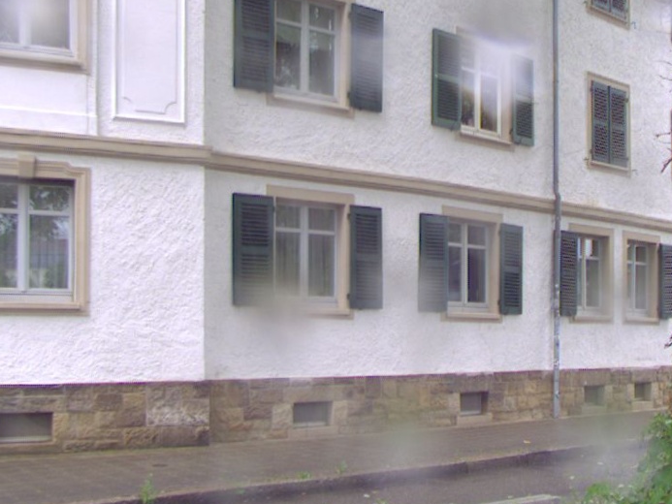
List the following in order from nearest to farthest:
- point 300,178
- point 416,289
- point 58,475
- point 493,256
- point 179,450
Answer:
point 58,475
point 179,450
point 300,178
point 416,289
point 493,256

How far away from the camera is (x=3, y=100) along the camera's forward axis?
39.9 feet

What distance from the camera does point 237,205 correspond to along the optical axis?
44.5 ft

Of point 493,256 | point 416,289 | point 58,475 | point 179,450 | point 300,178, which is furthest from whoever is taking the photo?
point 493,256

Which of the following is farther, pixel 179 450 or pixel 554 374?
pixel 554 374

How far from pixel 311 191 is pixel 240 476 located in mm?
5146

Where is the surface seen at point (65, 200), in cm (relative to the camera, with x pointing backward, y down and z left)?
(-1291, -64, 354)

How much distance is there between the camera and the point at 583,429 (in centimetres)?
1479

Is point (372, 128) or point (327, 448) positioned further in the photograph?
point (372, 128)

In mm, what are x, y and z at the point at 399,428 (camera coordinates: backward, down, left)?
(-14736, 2638, -975)

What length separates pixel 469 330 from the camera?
632 inches

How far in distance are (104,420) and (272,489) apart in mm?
3198

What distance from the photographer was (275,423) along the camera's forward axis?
44.6ft

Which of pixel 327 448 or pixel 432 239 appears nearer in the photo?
pixel 327 448

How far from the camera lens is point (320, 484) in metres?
10.4

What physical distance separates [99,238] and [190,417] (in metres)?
2.50

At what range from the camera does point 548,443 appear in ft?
43.0

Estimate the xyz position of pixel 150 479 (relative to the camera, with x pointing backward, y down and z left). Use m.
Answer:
(-10.03, 2.29, 1.93)

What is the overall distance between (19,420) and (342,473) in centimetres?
427

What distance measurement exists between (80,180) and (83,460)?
135 inches

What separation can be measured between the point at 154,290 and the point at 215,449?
215cm

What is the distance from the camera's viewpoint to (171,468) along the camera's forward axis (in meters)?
10.7

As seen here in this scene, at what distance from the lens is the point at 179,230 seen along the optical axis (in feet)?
42.2
